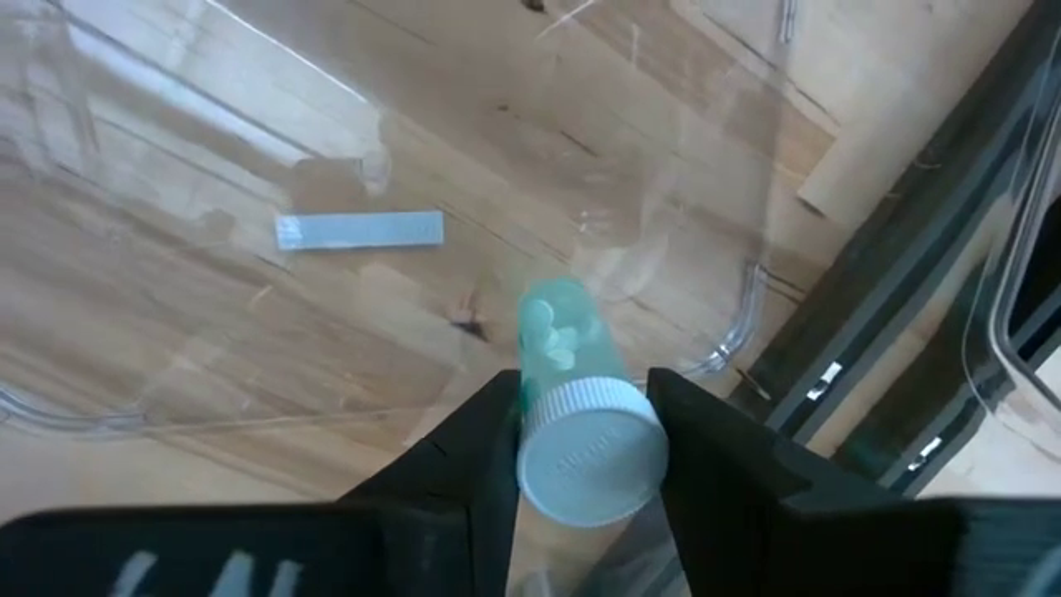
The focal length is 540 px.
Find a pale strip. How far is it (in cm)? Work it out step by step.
Location: (360, 231)
Endpoints: (275, 233), (443, 228)
Span in the image = sqrt((443 - 275)**2 + (233 - 228)**2) = 168 px
True span ~ 4.5 cm
Distance = focal length * true span / span in the image = 540 * 4.5 / 168 = 14.5 cm
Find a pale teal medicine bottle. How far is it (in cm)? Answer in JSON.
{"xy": [561, 339], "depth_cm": 11.0}
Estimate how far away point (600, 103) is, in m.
0.146
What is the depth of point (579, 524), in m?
0.091
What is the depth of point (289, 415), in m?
0.164
